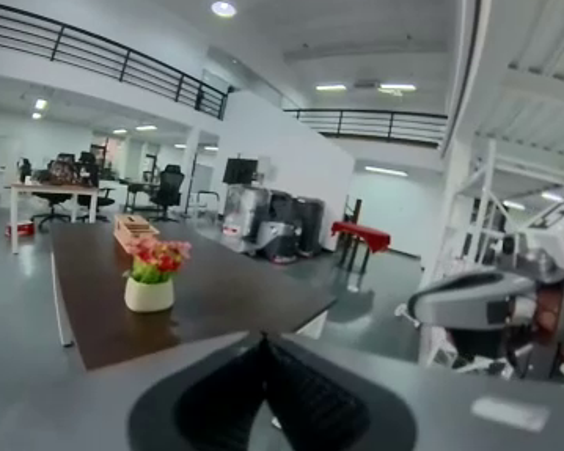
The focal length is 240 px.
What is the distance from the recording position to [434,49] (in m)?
4.420

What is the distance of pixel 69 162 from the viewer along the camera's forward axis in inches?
79.18

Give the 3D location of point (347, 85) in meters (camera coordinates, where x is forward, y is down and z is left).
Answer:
(7.237, -4.679, -2.297)

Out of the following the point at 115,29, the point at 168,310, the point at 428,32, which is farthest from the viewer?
the point at 428,32

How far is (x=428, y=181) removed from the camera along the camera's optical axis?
5.558 m

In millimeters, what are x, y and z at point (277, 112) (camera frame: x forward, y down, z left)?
(5019, -2542, 75)

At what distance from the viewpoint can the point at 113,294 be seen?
0.558m

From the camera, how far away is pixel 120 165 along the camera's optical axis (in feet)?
21.321

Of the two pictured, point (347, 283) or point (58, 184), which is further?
point (347, 283)

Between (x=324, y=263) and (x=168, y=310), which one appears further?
(x=324, y=263)

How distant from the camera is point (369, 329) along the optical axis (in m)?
2.157

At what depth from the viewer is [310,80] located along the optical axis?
7.732m

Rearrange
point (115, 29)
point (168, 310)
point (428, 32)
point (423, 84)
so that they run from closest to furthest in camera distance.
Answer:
point (168, 310), point (115, 29), point (428, 32), point (423, 84)

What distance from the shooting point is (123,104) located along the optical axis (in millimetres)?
3820

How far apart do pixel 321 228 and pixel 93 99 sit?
503.7cm

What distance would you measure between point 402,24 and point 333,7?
155.0 cm

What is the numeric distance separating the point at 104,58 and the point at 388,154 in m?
6.306

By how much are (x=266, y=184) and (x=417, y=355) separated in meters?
4.137

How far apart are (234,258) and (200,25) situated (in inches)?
250.08

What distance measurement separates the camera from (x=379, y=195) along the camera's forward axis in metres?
6.143

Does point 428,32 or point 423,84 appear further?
point 423,84

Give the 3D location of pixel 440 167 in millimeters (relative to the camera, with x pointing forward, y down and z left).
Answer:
(4655, -1231, -3466)

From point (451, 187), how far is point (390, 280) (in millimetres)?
1734
